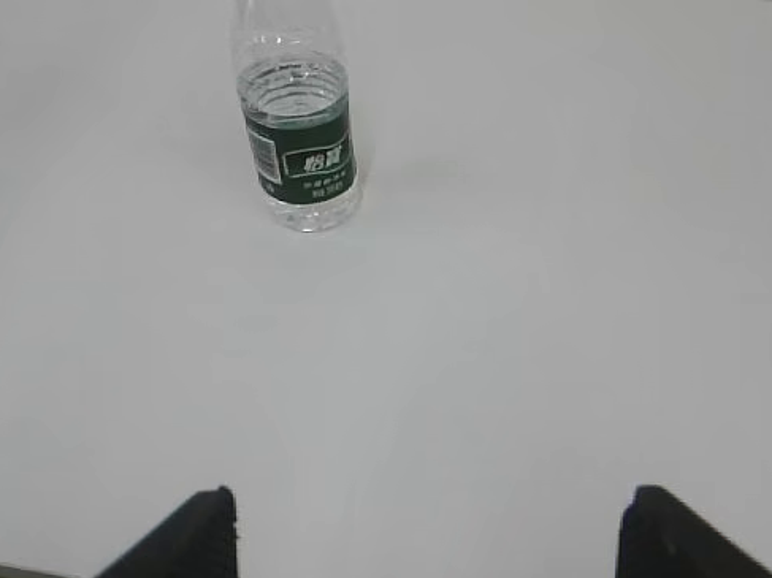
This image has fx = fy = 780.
Prompt: What up/down adjustment of the end effector, in its own frame, centers it on the bottle at <297, 119>?
Response: 1.5 centimetres up.

Prompt: How far ahead of the fingertips, along the approach axis, is the bottle at <297, 119>?
Response: 32.8 centimetres.

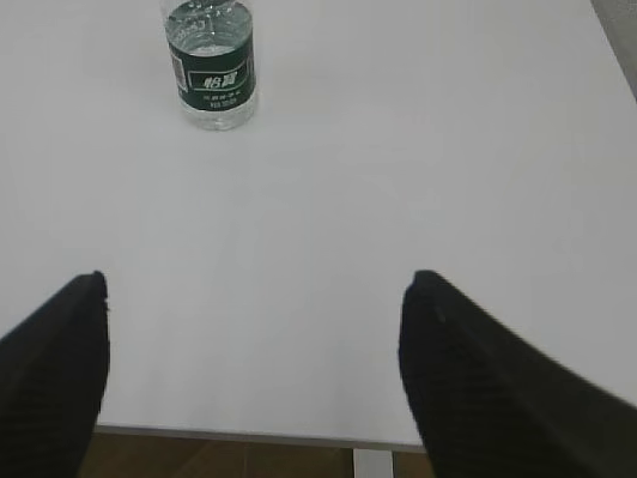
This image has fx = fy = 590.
Prompt: What up/down adjustment of the end effector, in its own frame, centers it on the bottle at <208, 23>?
Response: 0.4 centimetres up.

Prompt: How far ahead of the fingertips, along the approach axis, is the bottle at <208, 23>?
Response: 27.5 centimetres.

